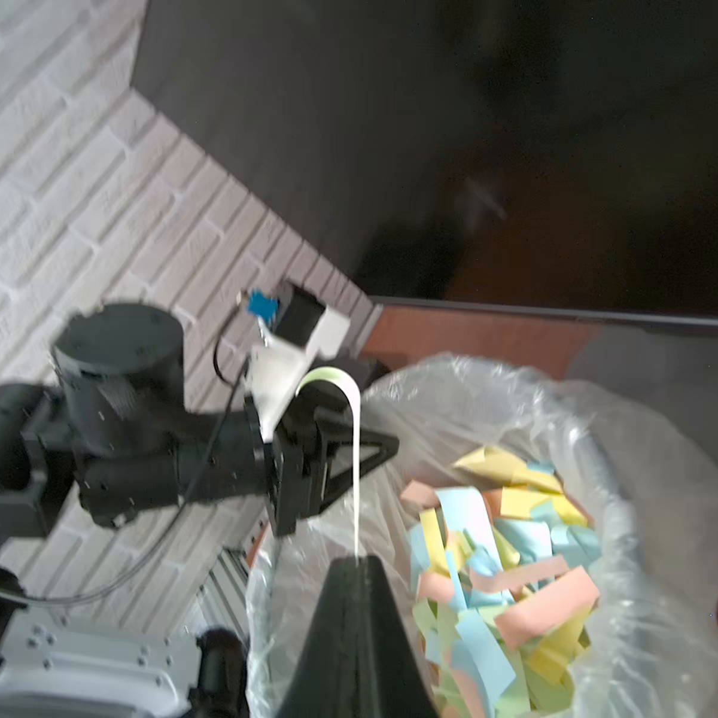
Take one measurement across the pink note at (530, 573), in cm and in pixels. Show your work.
Actual span ≈ 6.7 cm
Endpoints: (472, 583), (568, 567)
Apparent span = sqrt((568 - 472)^2 + (583 - 567)^2) = 97 px
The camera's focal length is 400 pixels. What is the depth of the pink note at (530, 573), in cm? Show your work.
Depth = focal length * actual span / apparent span = 400 * 6.7 / 97 = 27.6 cm
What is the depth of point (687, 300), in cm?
25.6
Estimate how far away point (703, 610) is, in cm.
14.7
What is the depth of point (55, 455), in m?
0.234
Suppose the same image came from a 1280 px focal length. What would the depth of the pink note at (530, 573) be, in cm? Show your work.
Depth = focal length * actual span / apparent span = 1280 * 6.7 / 97 = 88.4 cm
